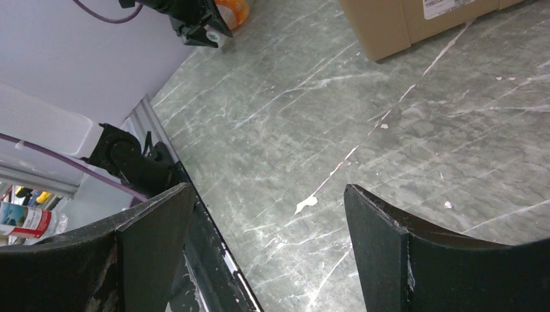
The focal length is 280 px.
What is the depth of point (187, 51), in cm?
68.9
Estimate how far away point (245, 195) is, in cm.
40.8
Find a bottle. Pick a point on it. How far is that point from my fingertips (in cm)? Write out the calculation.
Where the fingertips would meet: at (269, 190), depth ≈ 14.9 cm
Bottle: at (27, 222), depth ≈ 58.7 cm
Forward = object depth − fingertip depth = 58.7 − 14.9 = 43.8 cm
Right of the fingertips ≈ -52.7 cm
Down from the fingertips ≈ 12.4 cm
Total distance = √(forward² + right² + down²) = √(43.8² + (-52.7)² + 12.4²) = 69.6 cm
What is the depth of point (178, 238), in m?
0.126
